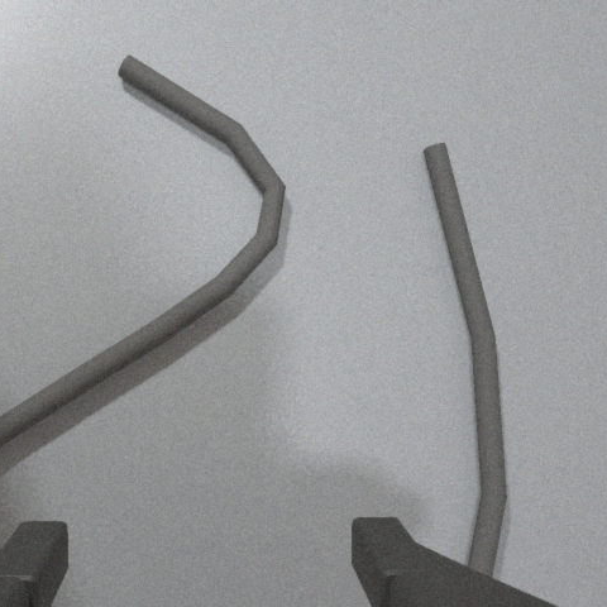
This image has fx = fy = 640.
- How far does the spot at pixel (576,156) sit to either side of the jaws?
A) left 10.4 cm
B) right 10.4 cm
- B
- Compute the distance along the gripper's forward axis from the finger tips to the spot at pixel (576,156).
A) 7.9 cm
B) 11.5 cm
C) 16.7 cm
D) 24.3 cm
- A
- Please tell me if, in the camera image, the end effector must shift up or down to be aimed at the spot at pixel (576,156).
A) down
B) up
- B
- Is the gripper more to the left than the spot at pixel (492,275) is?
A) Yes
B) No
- A
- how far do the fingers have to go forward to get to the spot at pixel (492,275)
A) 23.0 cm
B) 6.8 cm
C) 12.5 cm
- B
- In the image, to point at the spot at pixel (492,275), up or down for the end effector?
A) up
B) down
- A
